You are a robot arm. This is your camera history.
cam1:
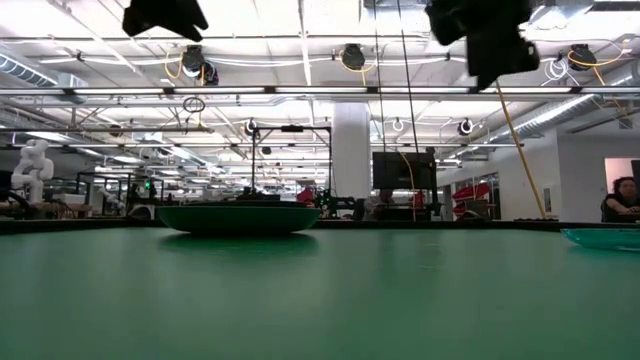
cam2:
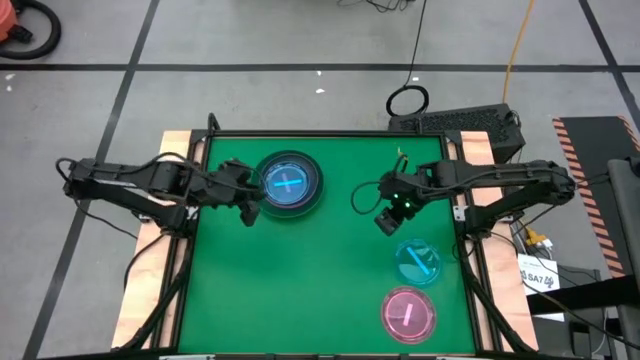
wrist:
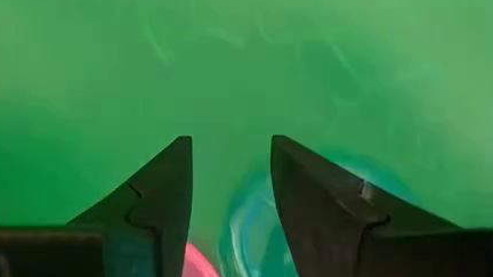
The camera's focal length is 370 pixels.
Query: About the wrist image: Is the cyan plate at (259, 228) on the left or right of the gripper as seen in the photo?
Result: right
